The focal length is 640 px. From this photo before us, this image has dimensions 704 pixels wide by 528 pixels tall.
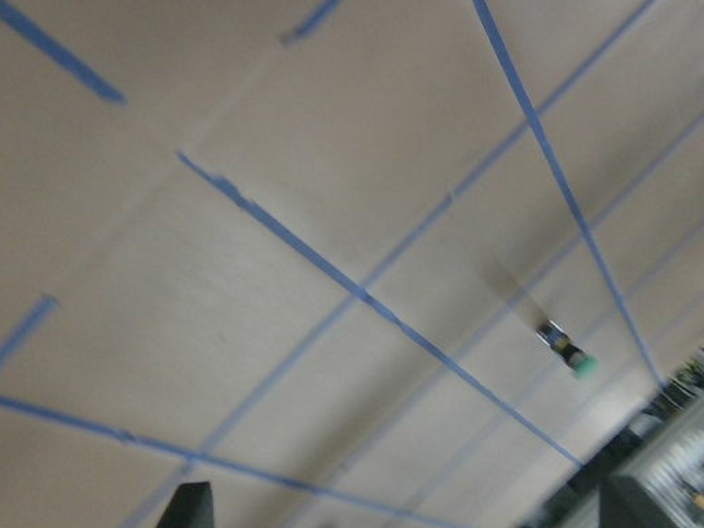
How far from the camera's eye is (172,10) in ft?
1.22

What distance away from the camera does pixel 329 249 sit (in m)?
0.53

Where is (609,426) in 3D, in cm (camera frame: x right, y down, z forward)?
(40.7, 25.8, 100.7)

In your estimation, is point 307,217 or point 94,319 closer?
point 94,319

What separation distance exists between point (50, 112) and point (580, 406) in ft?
2.67

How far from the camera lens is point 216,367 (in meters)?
0.54

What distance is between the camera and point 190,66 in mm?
394

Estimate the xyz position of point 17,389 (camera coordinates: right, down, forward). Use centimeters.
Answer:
(-24.0, 9.0, 45.7)

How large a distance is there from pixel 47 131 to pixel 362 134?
0.713 ft

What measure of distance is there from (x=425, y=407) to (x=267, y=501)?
0.20 metres

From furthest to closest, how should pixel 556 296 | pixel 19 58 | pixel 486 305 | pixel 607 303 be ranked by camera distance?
pixel 607 303 → pixel 556 296 → pixel 486 305 → pixel 19 58

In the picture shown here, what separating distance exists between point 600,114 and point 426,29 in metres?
0.23

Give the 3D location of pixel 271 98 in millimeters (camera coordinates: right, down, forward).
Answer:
(-54, -112, 431)

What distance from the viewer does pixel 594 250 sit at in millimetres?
734

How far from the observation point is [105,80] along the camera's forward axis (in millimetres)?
374

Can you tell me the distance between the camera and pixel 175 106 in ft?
1.32

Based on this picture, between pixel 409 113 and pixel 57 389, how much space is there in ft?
1.11

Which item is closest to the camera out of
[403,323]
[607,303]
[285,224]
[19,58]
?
[19,58]

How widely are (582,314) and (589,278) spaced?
60 millimetres

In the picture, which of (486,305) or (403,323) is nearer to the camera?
(403,323)

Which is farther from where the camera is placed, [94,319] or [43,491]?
[43,491]

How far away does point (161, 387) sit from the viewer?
1.710ft

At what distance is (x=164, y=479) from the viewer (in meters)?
0.58
